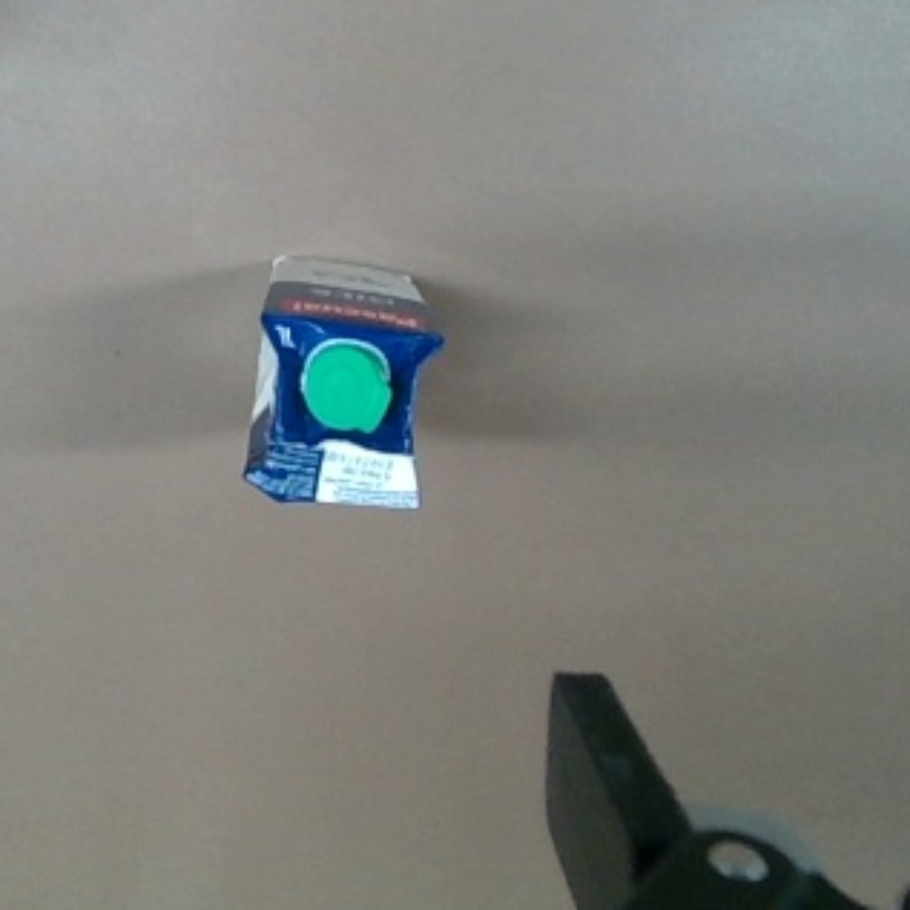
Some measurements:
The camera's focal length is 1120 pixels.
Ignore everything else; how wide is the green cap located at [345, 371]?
The width of the green cap located at [345, 371] is 3 cm.
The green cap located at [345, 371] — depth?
The green cap located at [345, 371] is at a depth of 41 cm.
